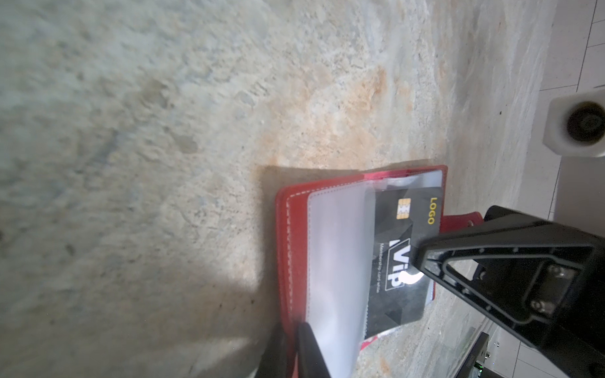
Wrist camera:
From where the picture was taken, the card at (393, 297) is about 13.8 centimetres away.
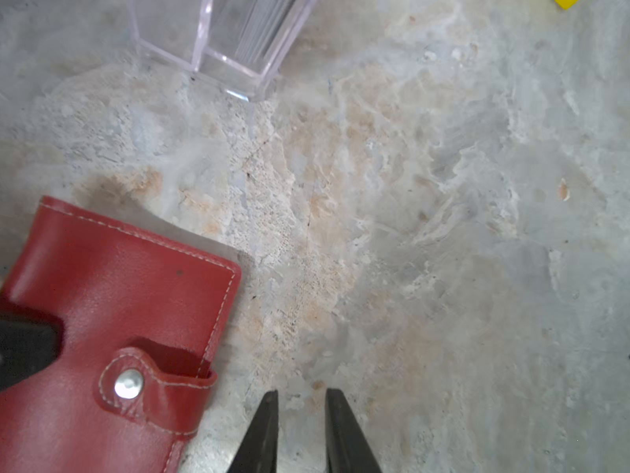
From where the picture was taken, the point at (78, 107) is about 12.0 centimetres away.
